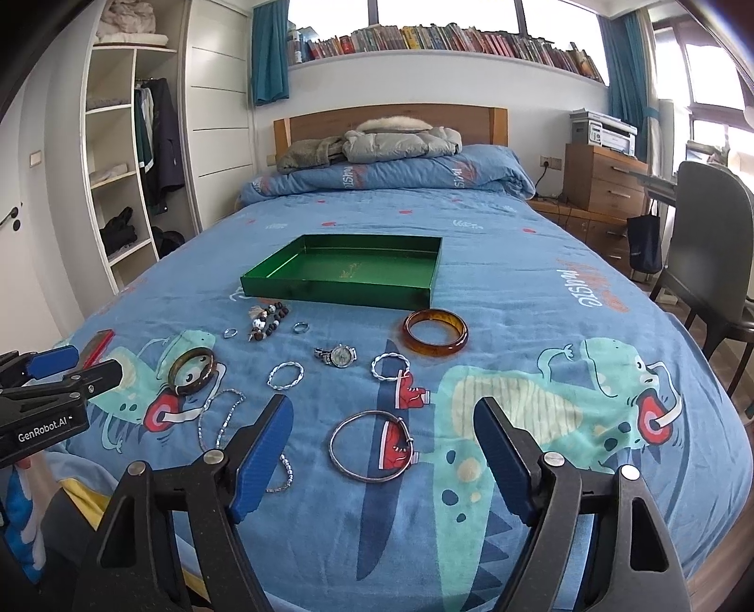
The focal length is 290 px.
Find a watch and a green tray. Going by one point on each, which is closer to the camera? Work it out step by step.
Watch: pixel (341, 356), depth ~ 30.4 cm
Green tray: pixel (378, 270), depth ~ 48.2 cm
Comparison: 30.4 < 48.2
Closer to the camera: watch
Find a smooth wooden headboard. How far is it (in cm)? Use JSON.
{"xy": [480, 124], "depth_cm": 144.9}
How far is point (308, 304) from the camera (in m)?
0.401
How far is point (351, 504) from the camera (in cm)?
18.1
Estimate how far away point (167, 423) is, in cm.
23.8
